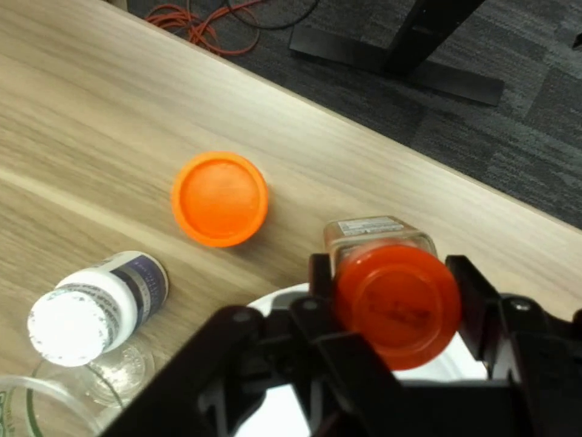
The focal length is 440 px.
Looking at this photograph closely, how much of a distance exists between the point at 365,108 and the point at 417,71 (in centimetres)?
17.7

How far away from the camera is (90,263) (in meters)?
0.30

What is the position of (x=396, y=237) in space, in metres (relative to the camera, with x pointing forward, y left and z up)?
(0.170, -0.041, -0.007)

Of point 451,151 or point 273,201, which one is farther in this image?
point 451,151

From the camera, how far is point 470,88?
1.26 meters

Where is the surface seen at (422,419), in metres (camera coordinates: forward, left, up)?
(0.074, -0.022, -0.034)

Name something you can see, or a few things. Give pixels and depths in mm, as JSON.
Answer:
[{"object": "orange-lidded tub", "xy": [220, 198], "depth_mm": 242}, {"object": "white-capped bottle", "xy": [100, 309], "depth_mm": 221}]

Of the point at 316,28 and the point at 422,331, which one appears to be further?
the point at 316,28

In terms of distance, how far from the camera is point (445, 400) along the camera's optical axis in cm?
8.9

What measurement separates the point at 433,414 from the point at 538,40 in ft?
4.91

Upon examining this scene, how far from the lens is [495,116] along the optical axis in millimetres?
1312

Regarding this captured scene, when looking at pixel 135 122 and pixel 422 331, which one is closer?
pixel 422 331

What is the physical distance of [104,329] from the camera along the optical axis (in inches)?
8.74

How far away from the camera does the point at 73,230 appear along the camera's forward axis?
302mm

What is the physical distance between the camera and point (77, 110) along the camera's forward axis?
11.49 inches

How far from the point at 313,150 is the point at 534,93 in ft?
4.20

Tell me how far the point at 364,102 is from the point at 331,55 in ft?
0.56

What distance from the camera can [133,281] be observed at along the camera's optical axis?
0.836 ft
